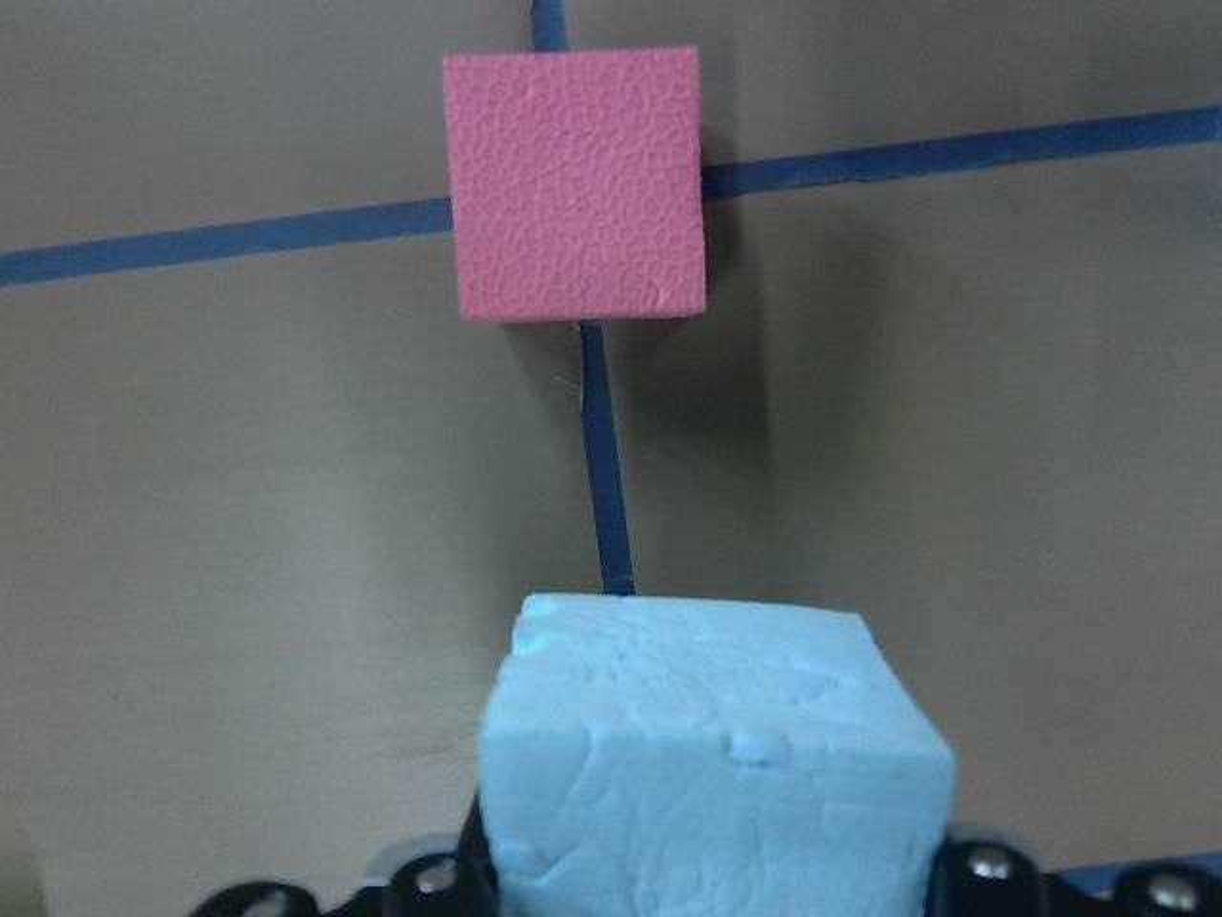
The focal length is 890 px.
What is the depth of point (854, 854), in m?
0.113
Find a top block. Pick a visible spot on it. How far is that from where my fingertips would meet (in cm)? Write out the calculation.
Where the fingertips would meet: pixel (684, 779), depth ≈ 16.0 cm
Top block: pixel (575, 144), depth ≈ 20.5 cm
Forward = object depth − fingertip depth = 20.5 − 16.0 = 4.5 cm
Right of the fingertips ≈ -2.2 cm
Down from the fingertips ≈ -13.1 cm
Straight-line distance = √(forward² + right² + down²) = √(4.5² + (-2.2)² + (-13.1)²) = 14.0 cm
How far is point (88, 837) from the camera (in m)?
0.294
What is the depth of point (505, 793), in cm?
11.4
